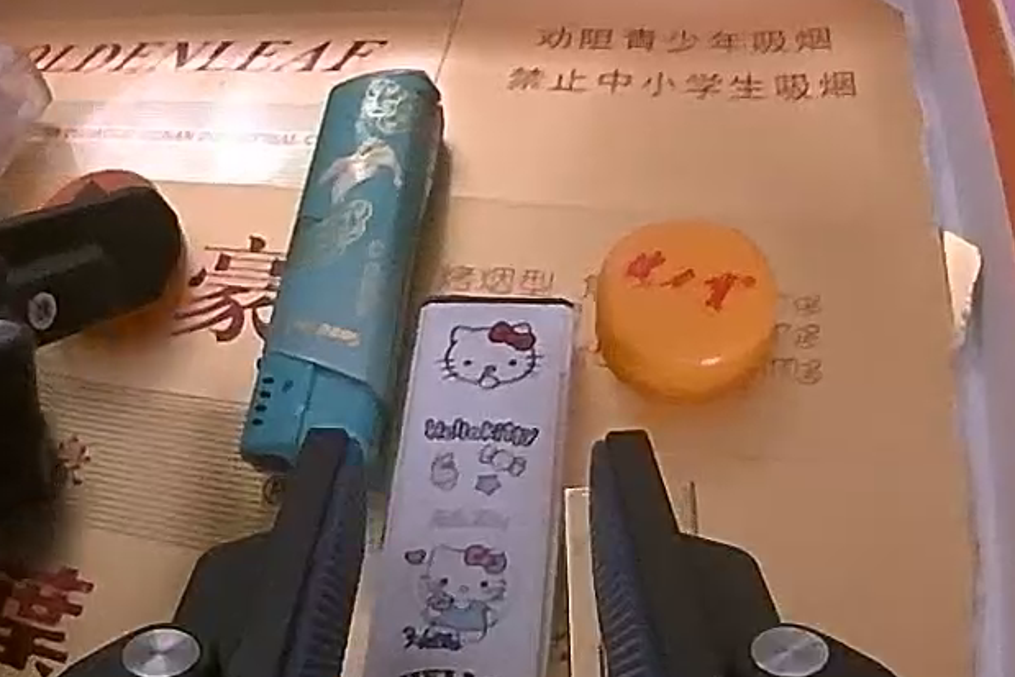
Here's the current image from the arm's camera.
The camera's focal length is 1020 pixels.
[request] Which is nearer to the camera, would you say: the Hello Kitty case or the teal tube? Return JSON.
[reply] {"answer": "Hello Kitty case"}
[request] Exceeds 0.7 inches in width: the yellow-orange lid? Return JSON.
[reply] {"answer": true}
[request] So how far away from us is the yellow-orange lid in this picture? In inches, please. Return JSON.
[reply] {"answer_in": 6.1}
